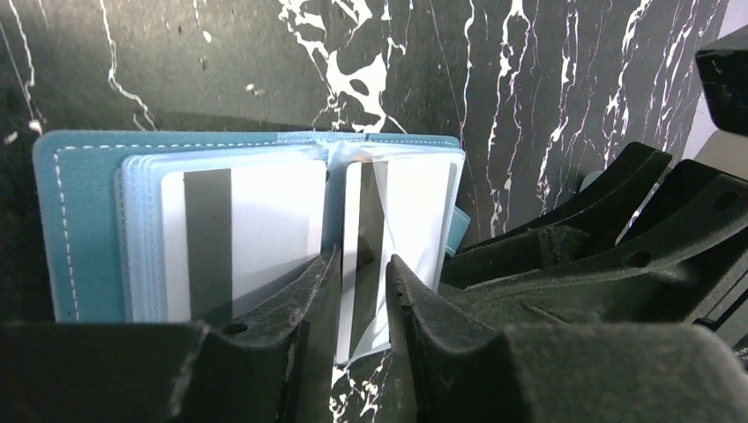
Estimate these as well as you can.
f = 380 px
Prompt: need to line the fingers up with the striped credit card at (x=245, y=211), which way, left or right?
A: left
B: right
Response: A

